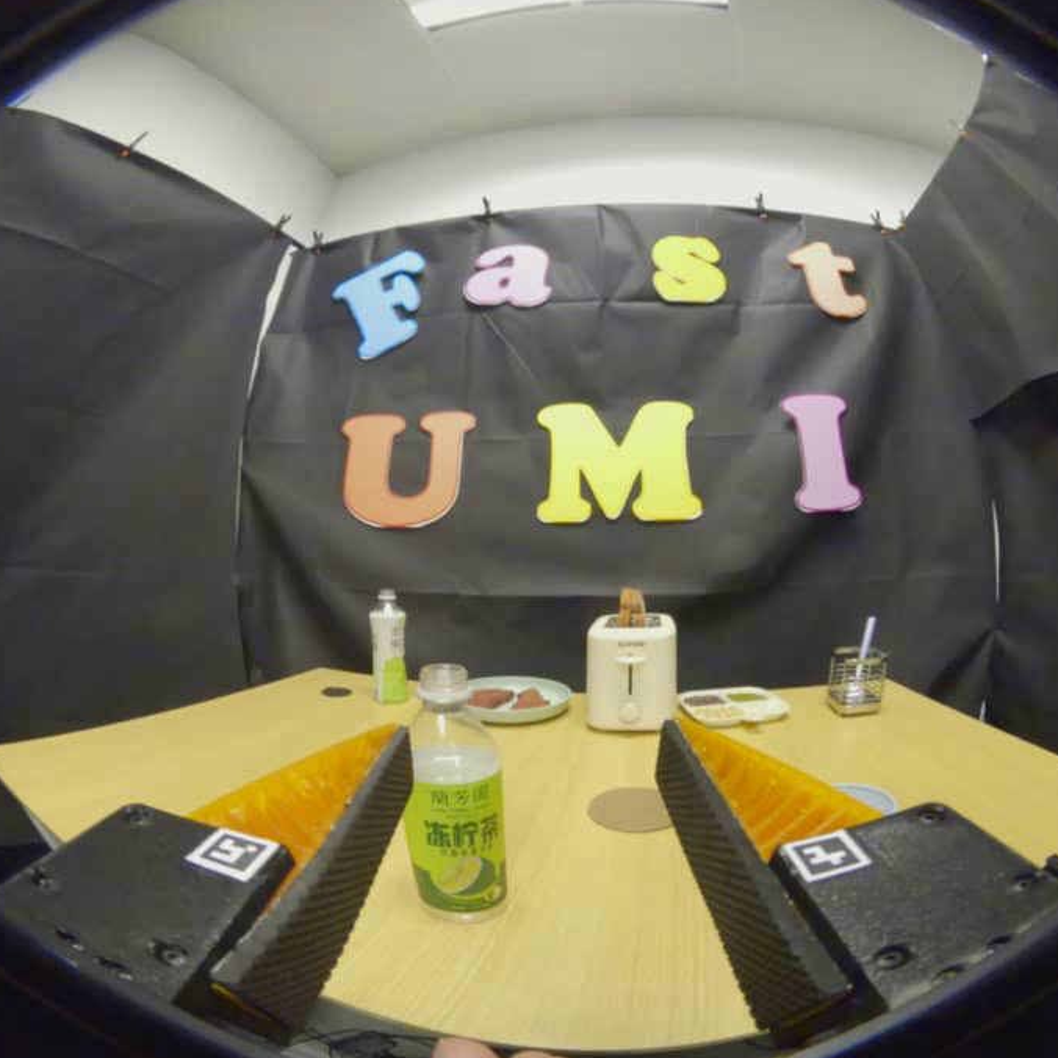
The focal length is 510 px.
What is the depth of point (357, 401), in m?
1.062
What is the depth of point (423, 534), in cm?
100.6
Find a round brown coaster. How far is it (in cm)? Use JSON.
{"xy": [631, 811], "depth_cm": 37.7}
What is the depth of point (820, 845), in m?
0.062
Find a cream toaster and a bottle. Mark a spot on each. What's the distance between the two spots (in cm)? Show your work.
Cream toaster: at (631, 639), depth ≈ 61.5 cm
Bottle: at (457, 759), depth ≈ 22.5 cm
Difference across the image ≈ 15.5 cm
Depth difference = 61.5 − 22.5 = 39.0 cm
Straight-line distance = √(difference across the image² + depth difference²) = √(15.5² + 39.0²) = 42.0 cm
